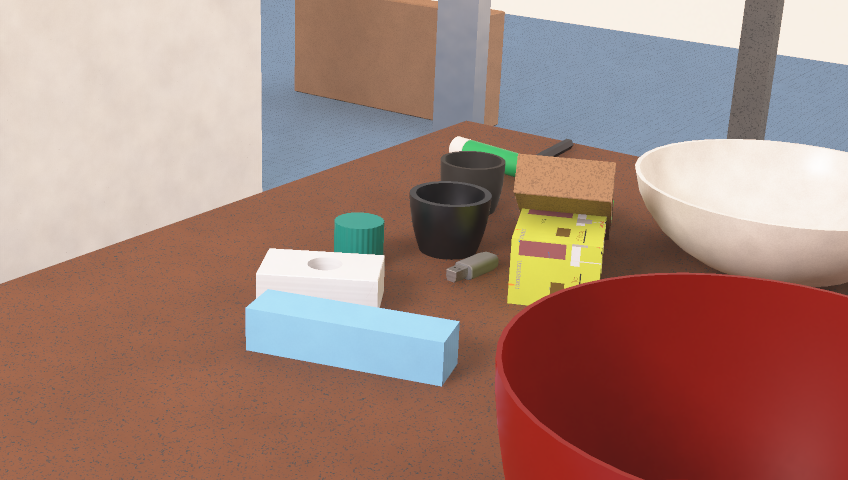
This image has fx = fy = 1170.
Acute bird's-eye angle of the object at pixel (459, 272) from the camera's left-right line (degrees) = 50
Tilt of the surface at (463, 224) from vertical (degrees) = 8
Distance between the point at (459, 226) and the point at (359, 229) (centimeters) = 6.6
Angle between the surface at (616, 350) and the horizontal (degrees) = 80
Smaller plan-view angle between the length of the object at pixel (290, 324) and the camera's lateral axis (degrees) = 18
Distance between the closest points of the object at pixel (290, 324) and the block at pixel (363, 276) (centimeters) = 2.4
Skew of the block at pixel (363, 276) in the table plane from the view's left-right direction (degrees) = 4
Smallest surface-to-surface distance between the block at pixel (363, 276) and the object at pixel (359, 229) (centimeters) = 2.8
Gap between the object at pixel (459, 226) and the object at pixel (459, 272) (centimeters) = 1.2
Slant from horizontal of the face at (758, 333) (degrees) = 83
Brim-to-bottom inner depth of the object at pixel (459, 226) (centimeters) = 3.1
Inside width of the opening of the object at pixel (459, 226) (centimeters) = 4.5
